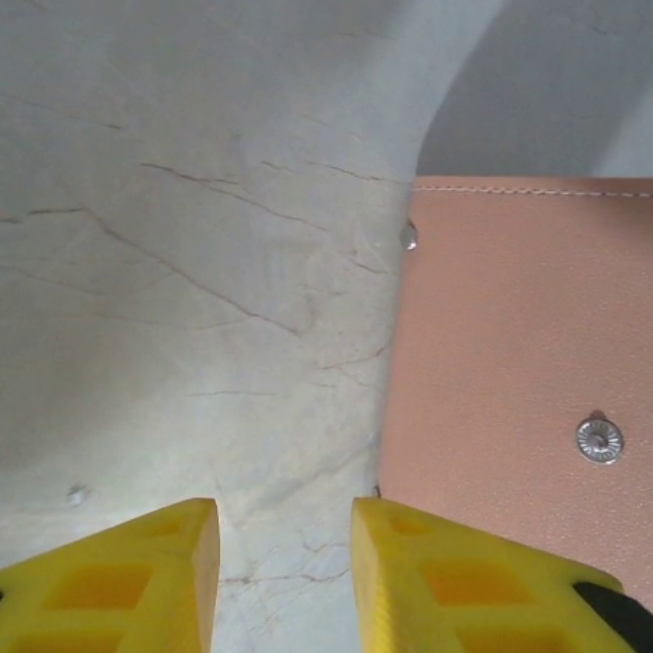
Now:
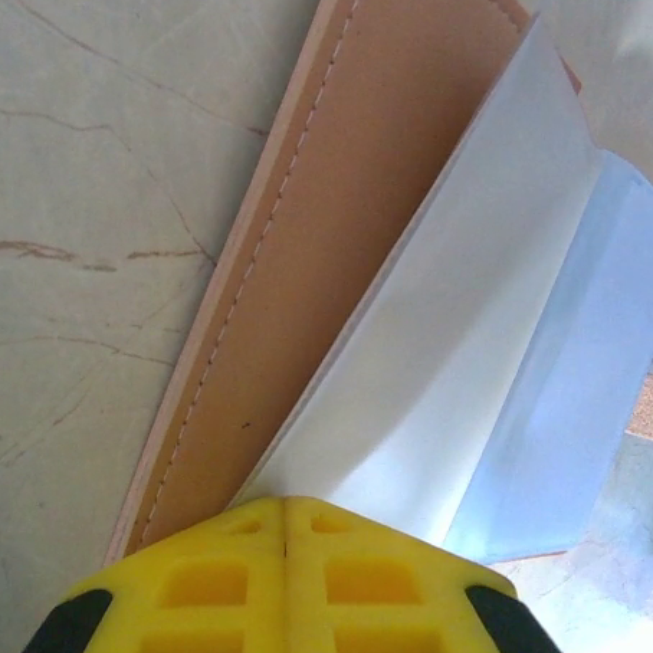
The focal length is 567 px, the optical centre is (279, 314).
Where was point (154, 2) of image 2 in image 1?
[22, 55]
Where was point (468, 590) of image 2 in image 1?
on the gripper
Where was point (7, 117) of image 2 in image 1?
out of view
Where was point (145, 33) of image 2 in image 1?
[19, 74]
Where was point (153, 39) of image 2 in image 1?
[24, 77]
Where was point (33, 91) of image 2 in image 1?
out of view
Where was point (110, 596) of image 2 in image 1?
on the gripper
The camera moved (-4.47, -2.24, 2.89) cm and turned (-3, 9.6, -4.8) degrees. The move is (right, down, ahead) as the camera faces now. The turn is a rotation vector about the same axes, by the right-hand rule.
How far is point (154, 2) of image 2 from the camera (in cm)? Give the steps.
Same point in image 1: (22, 55)
Lens distortion: small
Without the rotation = (22, 55) rotated by (3, -9.6, 4.8) degrees = (-85, -37)
Shift in x = -85 - 154 = -239 px
Pixels from centre = -85 - 279 = -364 px
Depth = (focal length * move right - pixels from centre * move ahead) / shift = (567 * (-4.47) - (-364) * 2.89) / (-239) = (-2534.49 - (-1051.96)) / (-239) = -1482.53 / (-239) = 6.2 cm
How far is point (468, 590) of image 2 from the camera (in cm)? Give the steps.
Same point in image 1: it moves with the camera, so can't triangulate
Estimated depth: about 6.2 cm
